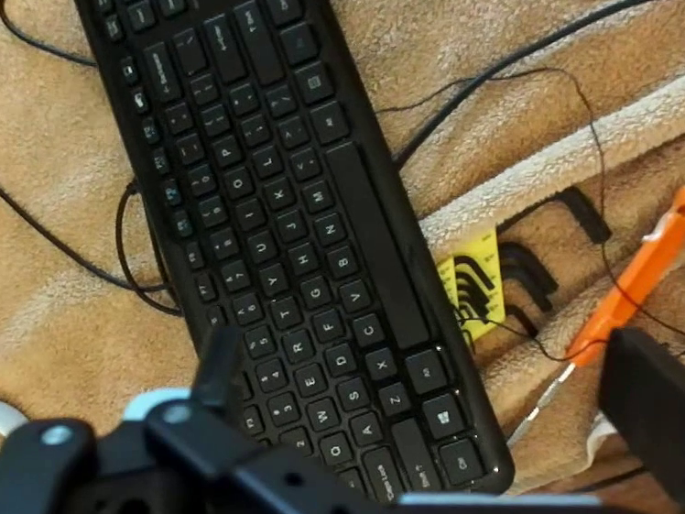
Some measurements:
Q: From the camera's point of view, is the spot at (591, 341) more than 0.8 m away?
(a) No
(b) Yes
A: a
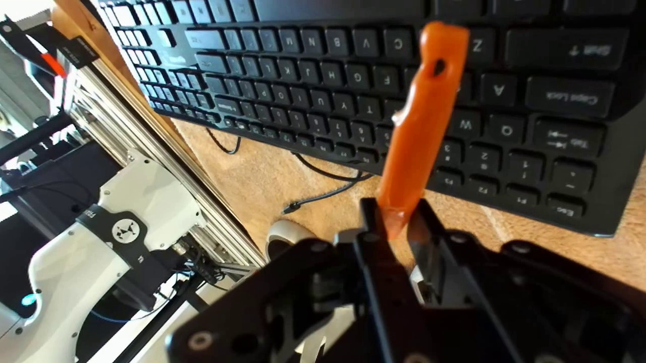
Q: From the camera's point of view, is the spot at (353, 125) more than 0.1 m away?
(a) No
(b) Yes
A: b
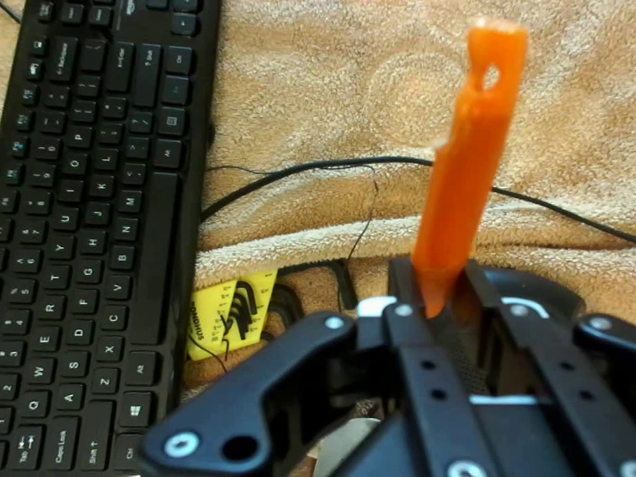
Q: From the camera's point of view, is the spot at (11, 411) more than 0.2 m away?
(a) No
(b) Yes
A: b
